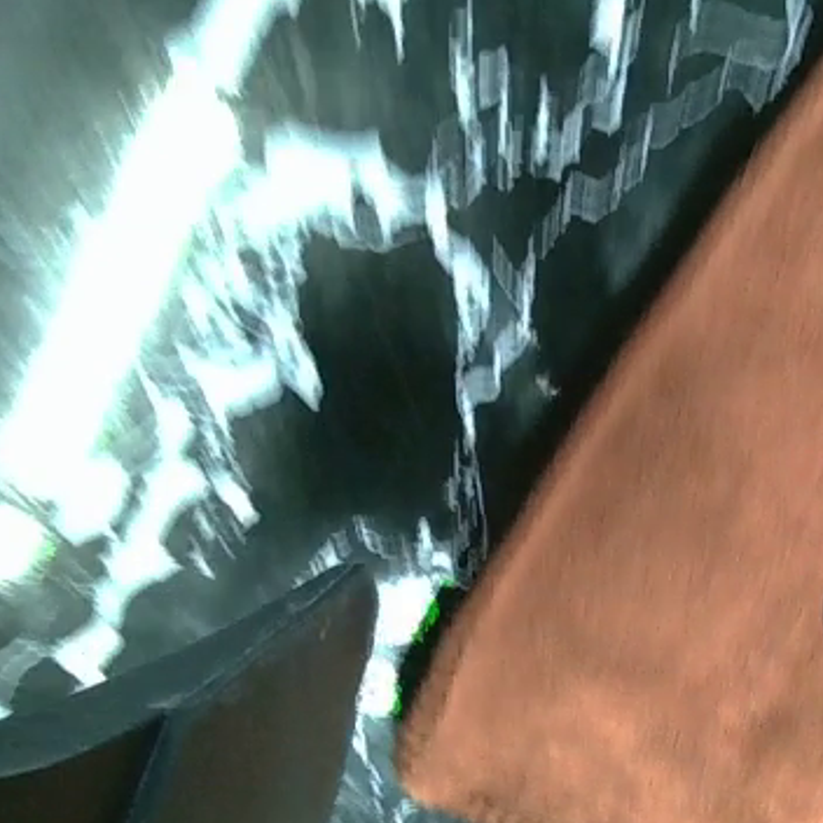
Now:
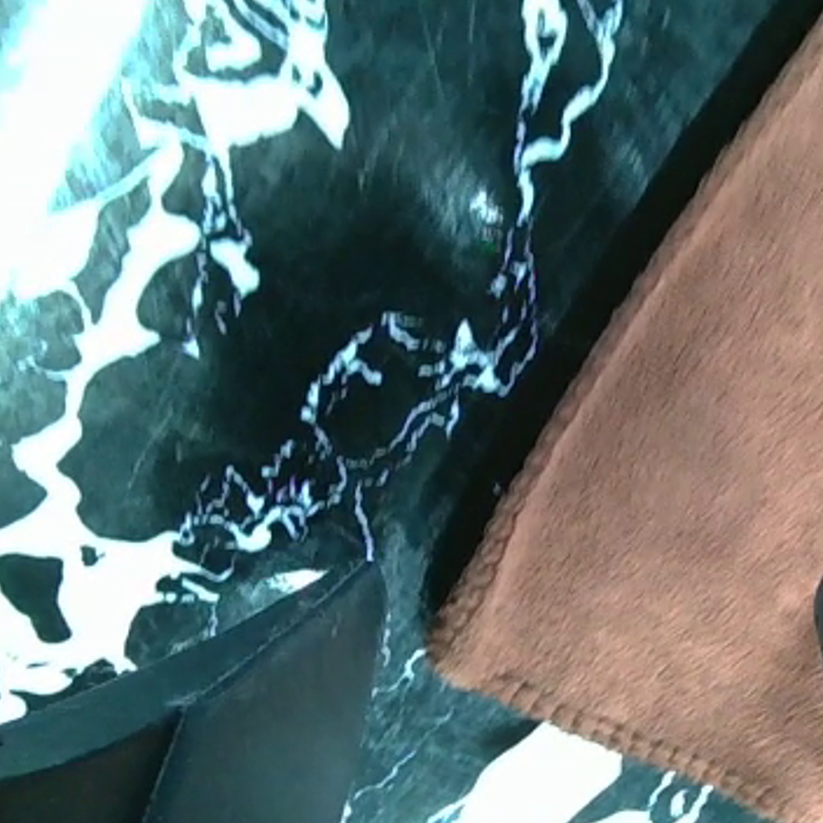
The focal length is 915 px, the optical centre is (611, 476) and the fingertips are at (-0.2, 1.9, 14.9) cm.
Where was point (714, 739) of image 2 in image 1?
out of view
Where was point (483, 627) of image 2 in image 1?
[442, 750]
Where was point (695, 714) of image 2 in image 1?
[649, 821]
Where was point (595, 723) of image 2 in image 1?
out of view
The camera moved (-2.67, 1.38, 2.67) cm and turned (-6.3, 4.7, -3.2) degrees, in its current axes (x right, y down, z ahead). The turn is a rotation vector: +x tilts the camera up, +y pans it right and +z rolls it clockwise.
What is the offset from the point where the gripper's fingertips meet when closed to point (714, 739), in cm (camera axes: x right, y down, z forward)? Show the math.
Same point in image 1: out of view, so can't triangulate
Depth by eye ≈ 19.5 cm
Right of the camera = (x − centre x) × depth / focal length = (714 − 611) × 19.5 / 915 = 2.2 cm
Down from the camera = (y − centre y) × depth / focal length = (739 − 476) × 19.5 / 915 = 5.6 cm
From the fingertips = (right, down, depth) − fingertips = (2.2, 5.6, 19.5) − (-0.2, 1.9, 14.9) = (2.4, 3.7, 4.6) cm
Between the fingers? no
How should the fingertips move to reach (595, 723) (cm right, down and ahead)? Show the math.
Same point in image 1: out of view, so can't triangulate
Depth by eye ≈ 18.4 cm
Right of the camera = (x − centre x) × depth / focal length = (595 − 611) × 18.4 / 915 = -0.3 cm
Down from the camera = (y − centre y) × depth / focal length = (723 − 476) × 18.4 / 915 = 5.0 cm
From the fingertips = (right, down, depth) − fingertips = (-0.3, 5.0, 18.4) − (-0.2, 1.9, 14.9) = (-0.1, 3.1, 3.5) cm
Between the fingers? no
